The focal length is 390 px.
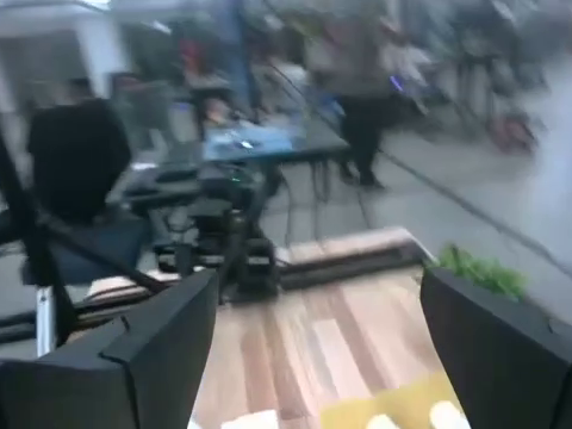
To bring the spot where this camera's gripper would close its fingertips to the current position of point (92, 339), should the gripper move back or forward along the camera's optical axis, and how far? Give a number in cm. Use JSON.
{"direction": "back", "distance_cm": 4.4}

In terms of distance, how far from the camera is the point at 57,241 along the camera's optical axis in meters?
0.68

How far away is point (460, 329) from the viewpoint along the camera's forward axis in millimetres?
85

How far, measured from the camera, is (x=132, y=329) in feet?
0.23

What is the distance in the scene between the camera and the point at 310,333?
681 millimetres

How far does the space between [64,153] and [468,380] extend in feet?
5.03

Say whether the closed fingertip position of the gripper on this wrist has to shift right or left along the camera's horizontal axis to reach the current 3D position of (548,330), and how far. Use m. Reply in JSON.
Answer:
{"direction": "right", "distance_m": 0.037}

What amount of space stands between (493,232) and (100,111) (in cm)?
228.0

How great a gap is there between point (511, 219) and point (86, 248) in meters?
2.61

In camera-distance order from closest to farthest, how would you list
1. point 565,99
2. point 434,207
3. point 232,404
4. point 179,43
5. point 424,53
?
point 232,404, point 434,207, point 179,43, point 424,53, point 565,99

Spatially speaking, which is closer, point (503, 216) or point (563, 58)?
point (503, 216)

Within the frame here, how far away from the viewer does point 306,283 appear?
0.81 m

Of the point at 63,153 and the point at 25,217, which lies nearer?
the point at 25,217

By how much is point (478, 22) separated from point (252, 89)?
218.9cm

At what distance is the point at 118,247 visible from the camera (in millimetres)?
1083

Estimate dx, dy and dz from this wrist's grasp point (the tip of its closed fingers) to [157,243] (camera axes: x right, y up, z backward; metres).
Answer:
(-0.205, -0.025, -0.476)

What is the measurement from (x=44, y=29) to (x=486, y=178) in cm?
363.0

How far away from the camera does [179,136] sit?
3.32 m

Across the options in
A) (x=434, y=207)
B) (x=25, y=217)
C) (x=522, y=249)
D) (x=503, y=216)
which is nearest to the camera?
(x=25, y=217)

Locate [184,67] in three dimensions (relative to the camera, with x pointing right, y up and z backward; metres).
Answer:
(-0.855, 1.231, -3.225)

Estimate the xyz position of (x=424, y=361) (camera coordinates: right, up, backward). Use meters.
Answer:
(0.215, -0.228, -0.597)

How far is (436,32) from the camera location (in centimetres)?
352.1

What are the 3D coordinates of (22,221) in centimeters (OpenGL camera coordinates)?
(-45.0, -1.1, -65.0)

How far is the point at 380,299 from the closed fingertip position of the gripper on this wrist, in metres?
0.67

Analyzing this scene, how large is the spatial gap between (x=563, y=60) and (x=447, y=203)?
230.5 centimetres

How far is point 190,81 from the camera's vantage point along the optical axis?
10.701 feet

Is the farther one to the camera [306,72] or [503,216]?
[306,72]
